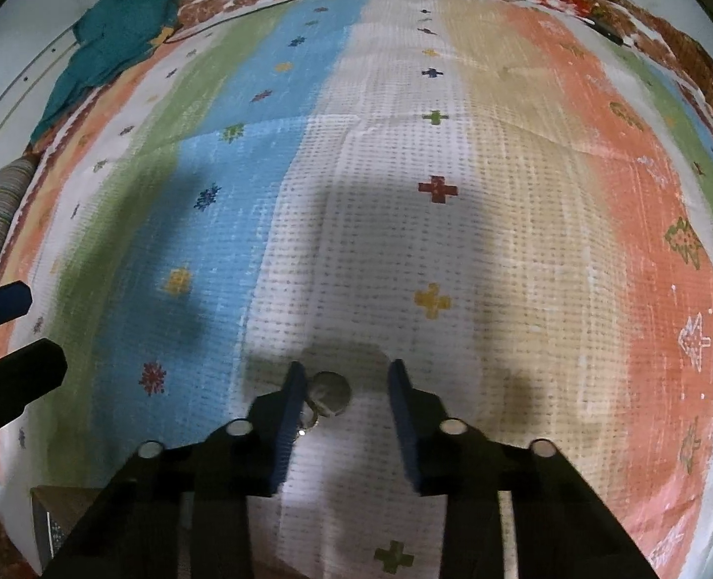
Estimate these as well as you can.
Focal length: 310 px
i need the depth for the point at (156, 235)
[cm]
17cm

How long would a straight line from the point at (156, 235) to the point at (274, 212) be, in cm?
9cm

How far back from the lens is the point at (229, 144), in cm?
19cm

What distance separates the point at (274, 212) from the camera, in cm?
16cm

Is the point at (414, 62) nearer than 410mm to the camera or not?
yes

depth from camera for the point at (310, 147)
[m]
0.17m

